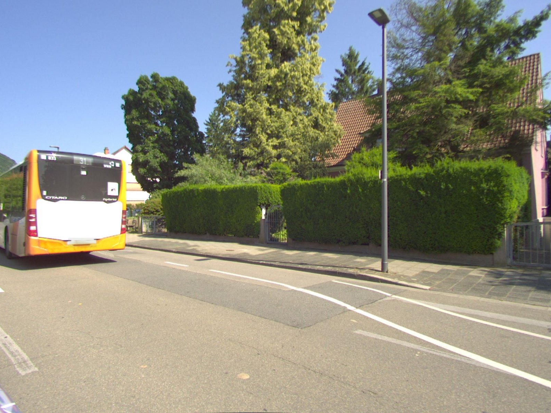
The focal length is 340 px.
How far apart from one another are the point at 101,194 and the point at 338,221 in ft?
23.4

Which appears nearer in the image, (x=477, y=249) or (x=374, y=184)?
(x=477, y=249)

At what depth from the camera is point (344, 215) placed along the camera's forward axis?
438 inches

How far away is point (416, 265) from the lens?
28.6 feet

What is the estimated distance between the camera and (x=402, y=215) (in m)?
9.92

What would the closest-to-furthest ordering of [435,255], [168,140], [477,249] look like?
[477,249] < [435,255] < [168,140]

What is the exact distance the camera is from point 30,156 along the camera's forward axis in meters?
8.07

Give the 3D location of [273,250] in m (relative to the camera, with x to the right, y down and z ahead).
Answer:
(-0.08, 1.46, 11.66)

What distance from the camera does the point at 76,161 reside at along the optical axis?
27.6 ft

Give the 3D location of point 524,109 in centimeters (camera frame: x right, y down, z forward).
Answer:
(944, -361, 1376)

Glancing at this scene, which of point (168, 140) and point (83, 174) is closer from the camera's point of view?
point (83, 174)

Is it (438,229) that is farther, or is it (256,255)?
(256,255)

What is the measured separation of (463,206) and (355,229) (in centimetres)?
305

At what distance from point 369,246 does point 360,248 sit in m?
0.31

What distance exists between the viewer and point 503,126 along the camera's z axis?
14083 millimetres

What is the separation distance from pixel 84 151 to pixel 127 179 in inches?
50.7

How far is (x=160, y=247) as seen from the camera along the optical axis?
13.4 m

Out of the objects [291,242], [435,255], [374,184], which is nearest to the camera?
[435,255]

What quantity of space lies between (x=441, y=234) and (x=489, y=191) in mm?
1521

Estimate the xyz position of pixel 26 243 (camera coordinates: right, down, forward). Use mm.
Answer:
(-6075, 871, 7998)

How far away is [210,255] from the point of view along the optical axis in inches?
442

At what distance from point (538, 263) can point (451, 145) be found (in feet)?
33.6

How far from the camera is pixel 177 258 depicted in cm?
1081
